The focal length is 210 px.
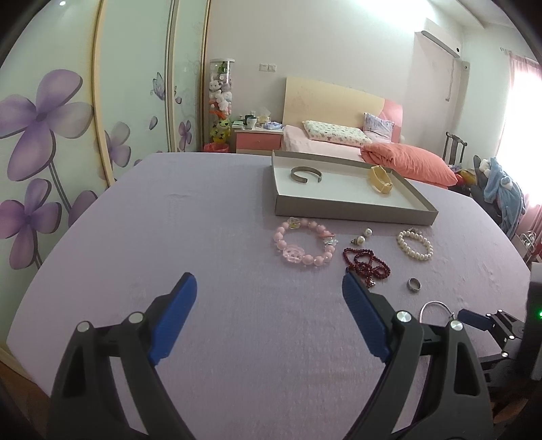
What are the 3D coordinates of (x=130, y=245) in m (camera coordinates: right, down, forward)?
(-0.188, 0.033, 0.233)

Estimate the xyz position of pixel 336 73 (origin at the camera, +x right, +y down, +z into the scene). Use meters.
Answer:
(0.735, -1.627, 1.786)

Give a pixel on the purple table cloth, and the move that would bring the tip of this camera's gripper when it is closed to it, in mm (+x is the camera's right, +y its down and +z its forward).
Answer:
(203, 220), offset (-95, -36, 157)

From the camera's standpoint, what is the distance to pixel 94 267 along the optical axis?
192 mm

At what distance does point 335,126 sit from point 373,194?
6.092 ft

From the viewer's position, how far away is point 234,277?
0.22m

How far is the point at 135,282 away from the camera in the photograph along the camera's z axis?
0.626 feet

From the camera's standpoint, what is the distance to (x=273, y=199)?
346mm

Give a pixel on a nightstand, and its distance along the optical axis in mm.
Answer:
(257, 136), 1902 mm

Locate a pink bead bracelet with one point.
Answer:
(305,245)

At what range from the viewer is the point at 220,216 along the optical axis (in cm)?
29.9

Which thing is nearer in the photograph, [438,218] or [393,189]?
[438,218]

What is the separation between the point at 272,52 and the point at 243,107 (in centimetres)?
70.5

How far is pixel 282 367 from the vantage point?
0.14 metres

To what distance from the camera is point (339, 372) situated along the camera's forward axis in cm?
13.9

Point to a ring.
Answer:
(413, 284)

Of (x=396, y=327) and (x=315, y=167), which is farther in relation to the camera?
(x=315, y=167)

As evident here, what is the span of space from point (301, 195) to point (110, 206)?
1.154 ft

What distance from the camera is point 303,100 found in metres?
1.93

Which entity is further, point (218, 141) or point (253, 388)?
point (218, 141)

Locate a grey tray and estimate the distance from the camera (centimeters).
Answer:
(352, 206), 29.9 centimeters

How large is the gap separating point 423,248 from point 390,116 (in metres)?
2.47

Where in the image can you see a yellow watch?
(381,179)
